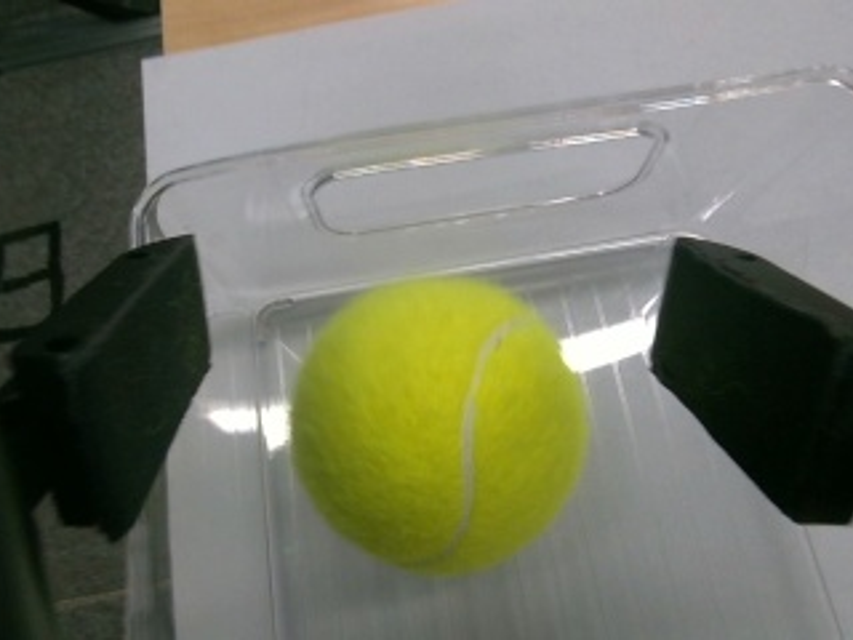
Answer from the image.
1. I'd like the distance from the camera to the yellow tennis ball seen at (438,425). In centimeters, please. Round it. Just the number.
11
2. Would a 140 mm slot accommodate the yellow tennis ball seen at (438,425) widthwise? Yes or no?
Yes.
